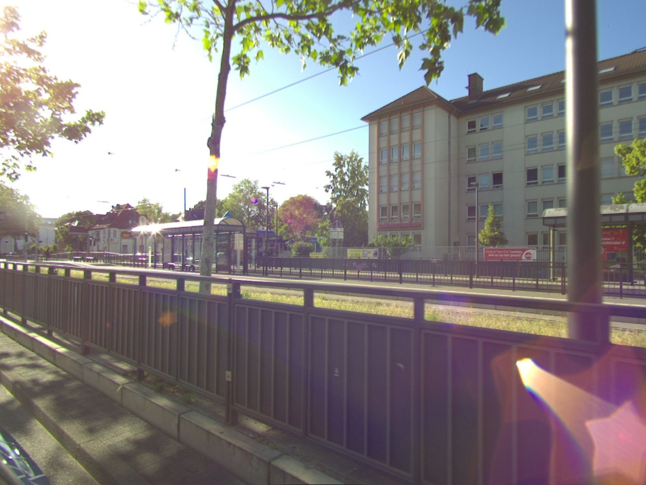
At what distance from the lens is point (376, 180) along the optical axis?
47.1 m

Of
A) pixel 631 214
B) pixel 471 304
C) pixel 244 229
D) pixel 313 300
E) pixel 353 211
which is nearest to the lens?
pixel 471 304

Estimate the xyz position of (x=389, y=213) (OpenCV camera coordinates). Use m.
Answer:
(7.66, -3.25, 46.19)

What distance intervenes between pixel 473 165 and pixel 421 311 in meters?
38.9

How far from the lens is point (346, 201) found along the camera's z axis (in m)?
51.9

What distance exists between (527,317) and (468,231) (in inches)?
1521

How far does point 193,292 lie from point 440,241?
110 ft

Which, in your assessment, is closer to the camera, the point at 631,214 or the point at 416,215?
the point at 631,214

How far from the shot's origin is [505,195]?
42.9 metres

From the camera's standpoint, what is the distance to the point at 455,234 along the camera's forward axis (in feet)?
151

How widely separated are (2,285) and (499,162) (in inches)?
1765

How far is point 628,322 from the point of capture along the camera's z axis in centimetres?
870

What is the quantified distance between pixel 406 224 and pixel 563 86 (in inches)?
1706

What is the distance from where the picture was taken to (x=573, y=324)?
8447 mm

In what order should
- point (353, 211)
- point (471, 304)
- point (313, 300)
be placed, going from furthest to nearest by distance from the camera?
point (353, 211)
point (313, 300)
point (471, 304)

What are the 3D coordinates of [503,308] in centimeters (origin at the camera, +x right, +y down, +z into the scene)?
(470, 167, 1046)

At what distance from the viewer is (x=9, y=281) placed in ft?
23.6

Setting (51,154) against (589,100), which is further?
(51,154)

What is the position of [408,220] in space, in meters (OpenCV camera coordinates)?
(9.44, -2.34, 44.10)

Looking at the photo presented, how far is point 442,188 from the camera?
4395 cm

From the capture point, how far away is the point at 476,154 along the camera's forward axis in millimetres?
45315

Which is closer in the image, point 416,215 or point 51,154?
point 51,154

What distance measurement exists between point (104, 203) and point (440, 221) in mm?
45781
